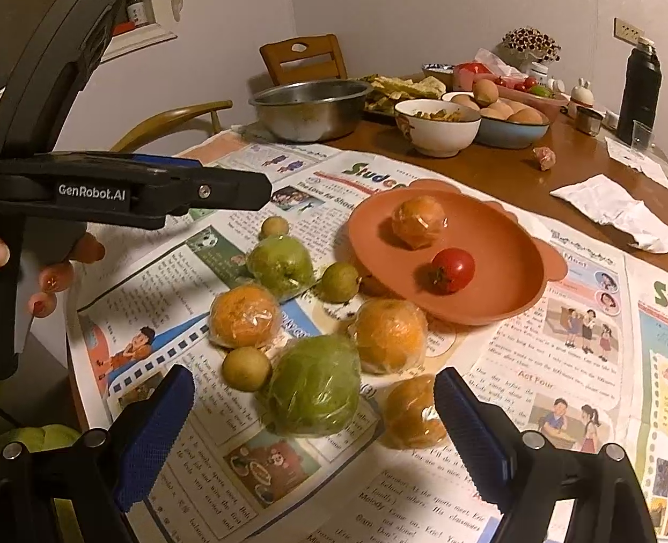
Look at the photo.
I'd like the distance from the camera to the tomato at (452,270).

20.4 cm

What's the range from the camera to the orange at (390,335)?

16.0 cm

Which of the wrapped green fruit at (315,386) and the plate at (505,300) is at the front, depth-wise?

the wrapped green fruit

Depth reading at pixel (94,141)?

77.2 cm

